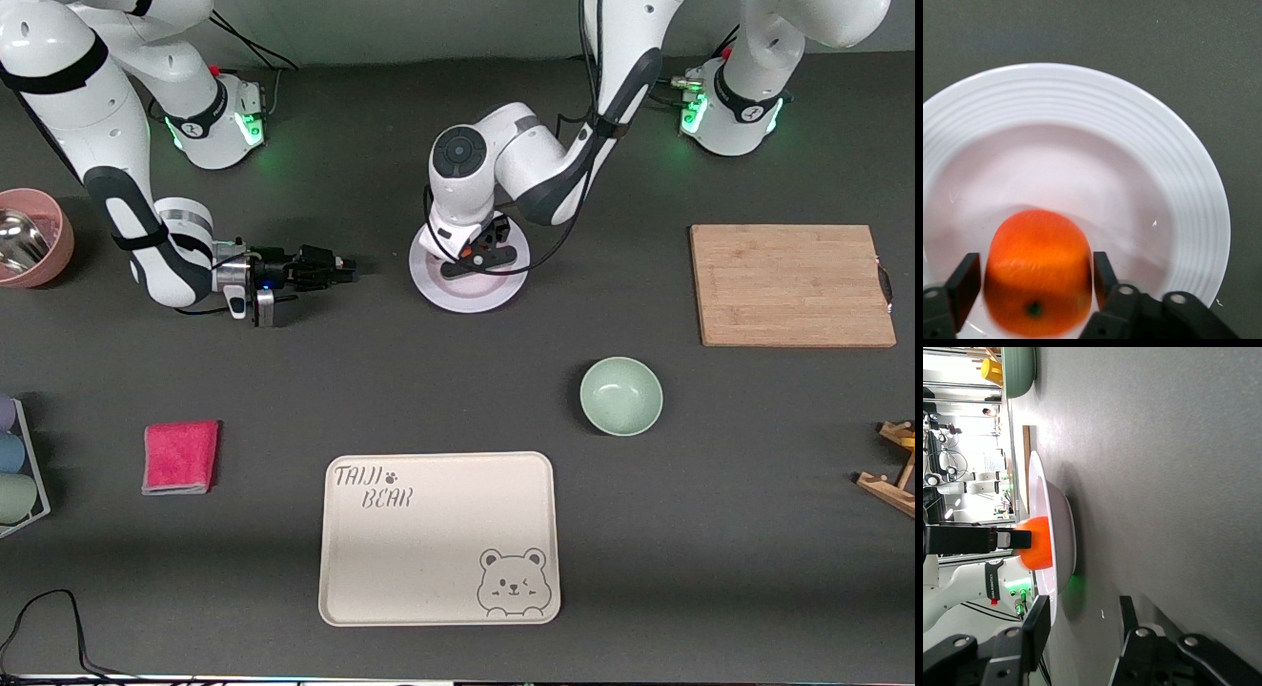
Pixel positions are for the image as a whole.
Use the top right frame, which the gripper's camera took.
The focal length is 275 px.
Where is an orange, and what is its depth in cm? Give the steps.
Position in the image: (1039, 271)
Endpoints: (985, 273), (1091, 273)
Size in pixels = 1091 - 985 = 106 px
Actual size ~ 5.5 cm
Distance = focal length * actual size / size in pixels = 275 * 5.5 / 106 = 14.3 cm
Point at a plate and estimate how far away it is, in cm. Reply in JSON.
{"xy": [1039, 106], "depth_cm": 15.5}
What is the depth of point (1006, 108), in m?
0.155
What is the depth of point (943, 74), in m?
0.174
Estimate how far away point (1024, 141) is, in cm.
17.0
